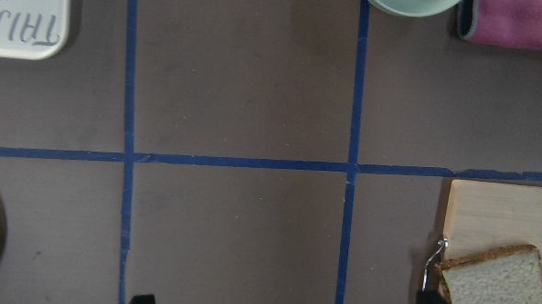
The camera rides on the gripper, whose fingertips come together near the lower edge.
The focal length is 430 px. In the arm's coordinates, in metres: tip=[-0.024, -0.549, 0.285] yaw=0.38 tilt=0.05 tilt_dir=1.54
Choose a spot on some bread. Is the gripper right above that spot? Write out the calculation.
Bread: at (492, 286)
Where the gripper would land: (258, 184)
Error right in the picture ≈ 0.241 m
Error up in the picture ≈ -0.113 m
Picture right, in the arm's axes = (cos(yaw), sin(yaw)) = (cos(0.38), sin(0.38)) = (0.929, 0.371)
Picture up, in the arm's axes = (-sin(yaw), cos(yaw)) = (-0.371, 0.929)
Move = error right × picture right + error up × picture up = 0.241 × (0.929, 0.371) + (-0.113) × (-0.371, 0.929) = (0.266, -0.016) m
Target = tip + move = (-0.024, -0.549) + (0.266, -0.016) = (0.242, -0.565) m
Distance to move = √(0.266² + (-0.016)²) = 0.266 m
Lined up (within 0.02 m)? 0.266 ≥ 0.02, so no
